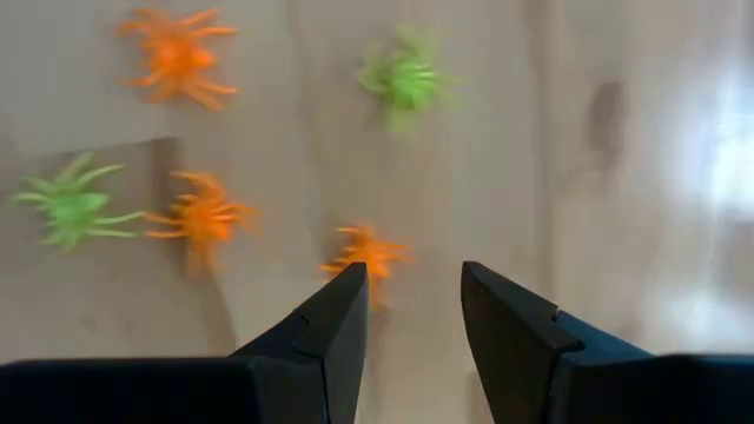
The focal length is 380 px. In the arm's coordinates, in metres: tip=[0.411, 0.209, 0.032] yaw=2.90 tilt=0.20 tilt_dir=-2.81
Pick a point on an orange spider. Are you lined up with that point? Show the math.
Orange spider: pixel (368, 250)
Where the gripper would land: (396, 237)
Gap right in the picture ~ -0.011 m
Gap up in the picture ~ -0.005 m
Picture right, in the arm's axes = (cos(yaw), sin(yaw)) = (cos(2.90), sin(2.90)) = (-0.971, 0.239)
Picture up, in the arm's axes = (-sin(yaw), cos(yaw)) = (-0.239, -0.971)
Move = gap right * picture right + gap up * picture up = -0.011 * (-0.971, 0.239) + (-0.005) * (-0.239, -0.971) = (0.012, 0.002) m
Target = tip + move = (0.411, 0.209) + (0.012, 0.002) = (0.423, 0.211) m
Distance to move = sqrt(0.012**2 + 0.002**2) = 0.012 m
Lined up (within 0.02 m)? 0.012 < 0.02, so yes
